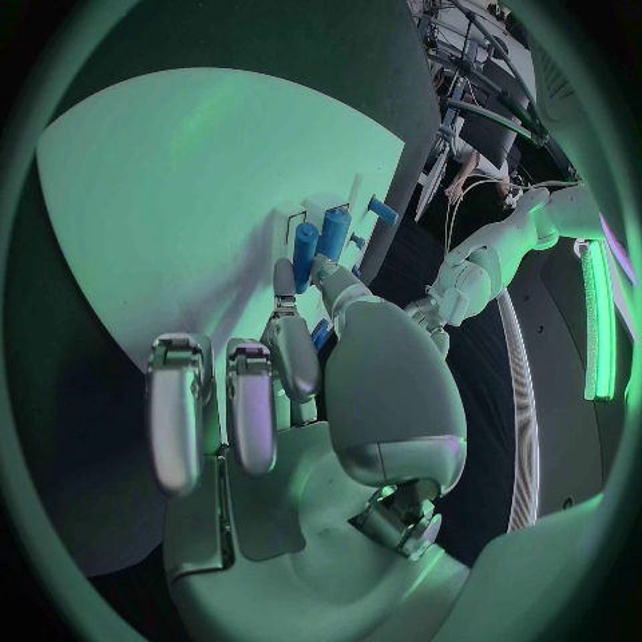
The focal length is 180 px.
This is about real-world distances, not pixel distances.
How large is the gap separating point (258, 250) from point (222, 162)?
59 millimetres

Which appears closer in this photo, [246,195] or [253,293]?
[246,195]

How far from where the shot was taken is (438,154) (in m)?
0.951

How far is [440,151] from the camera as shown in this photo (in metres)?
0.937

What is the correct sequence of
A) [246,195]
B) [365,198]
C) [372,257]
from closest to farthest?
1. [246,195]
2. [365,198]
3. [372,257]

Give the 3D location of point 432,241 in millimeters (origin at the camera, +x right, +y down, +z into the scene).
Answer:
(1284, -693, 1669)

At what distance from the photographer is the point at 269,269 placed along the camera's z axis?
14.4 cm

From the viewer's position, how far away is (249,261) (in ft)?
0.395

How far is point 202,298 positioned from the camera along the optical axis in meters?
0.100

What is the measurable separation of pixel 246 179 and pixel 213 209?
2.3 cm

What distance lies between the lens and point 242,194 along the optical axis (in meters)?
0.087

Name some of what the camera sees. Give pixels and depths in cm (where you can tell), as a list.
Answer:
- cylinder [306, 249]
- blue scrap [321, 333]: 37.4 cm

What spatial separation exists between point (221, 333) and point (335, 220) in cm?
11.6

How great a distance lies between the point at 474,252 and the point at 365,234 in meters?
0.224

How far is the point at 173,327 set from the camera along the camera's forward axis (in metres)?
0.088

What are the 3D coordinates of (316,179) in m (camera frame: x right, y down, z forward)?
(0.000, -0.091, 0.129)

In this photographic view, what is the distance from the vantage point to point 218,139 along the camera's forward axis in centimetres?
5.9

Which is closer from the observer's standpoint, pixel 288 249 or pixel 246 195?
pixel 246 195
